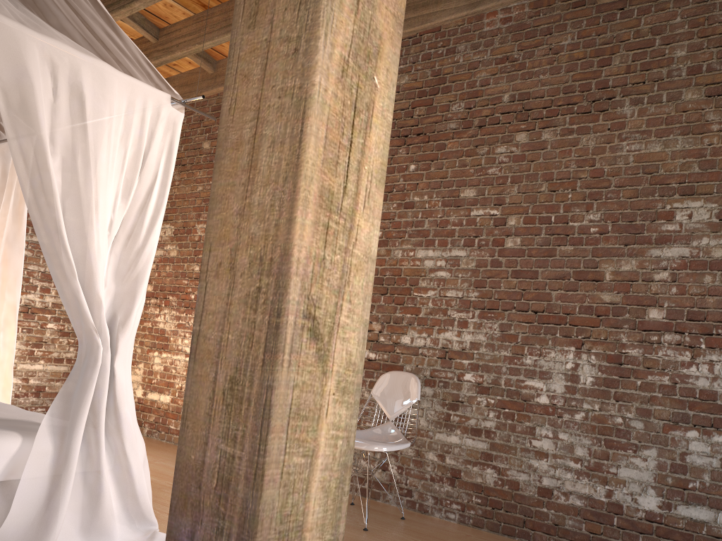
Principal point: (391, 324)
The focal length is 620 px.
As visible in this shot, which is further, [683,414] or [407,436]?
[407,436]

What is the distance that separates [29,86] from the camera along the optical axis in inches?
93.8

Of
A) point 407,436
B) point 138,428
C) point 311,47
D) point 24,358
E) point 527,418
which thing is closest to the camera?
point 311,47

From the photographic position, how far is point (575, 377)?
3543 millimetres

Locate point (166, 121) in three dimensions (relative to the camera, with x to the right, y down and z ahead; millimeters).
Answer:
(-1056, -945, 2897)

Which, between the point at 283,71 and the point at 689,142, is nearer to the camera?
the point at 283,71

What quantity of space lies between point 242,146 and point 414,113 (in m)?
3.23

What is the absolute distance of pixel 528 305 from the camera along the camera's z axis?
3.75 metres

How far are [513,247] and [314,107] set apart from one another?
2730 millimetres

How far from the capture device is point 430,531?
3.62 meters

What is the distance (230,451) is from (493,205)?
3.01 m

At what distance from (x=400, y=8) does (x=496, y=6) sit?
2.95 metres

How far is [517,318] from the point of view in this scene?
3.78 meters

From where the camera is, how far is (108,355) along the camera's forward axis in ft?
9.02

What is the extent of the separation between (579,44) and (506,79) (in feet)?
1.57

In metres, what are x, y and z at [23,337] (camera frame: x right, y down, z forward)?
(-3.43, 0.13, 5.79)

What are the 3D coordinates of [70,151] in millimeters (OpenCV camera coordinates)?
(-1333, -718, 2576)

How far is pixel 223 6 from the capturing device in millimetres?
4670

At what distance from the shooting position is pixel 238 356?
1.31m

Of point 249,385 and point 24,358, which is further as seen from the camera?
point 24,358

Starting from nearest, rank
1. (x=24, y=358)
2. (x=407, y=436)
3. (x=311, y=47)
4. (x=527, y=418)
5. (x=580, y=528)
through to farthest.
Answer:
(x=311, y=47) < (x=580, y=528) < (x=527, y=418) < (x=407, y=436) < (x=24, y=358)

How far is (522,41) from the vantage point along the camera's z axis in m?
3.96

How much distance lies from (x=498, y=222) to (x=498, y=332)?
696 millimetres
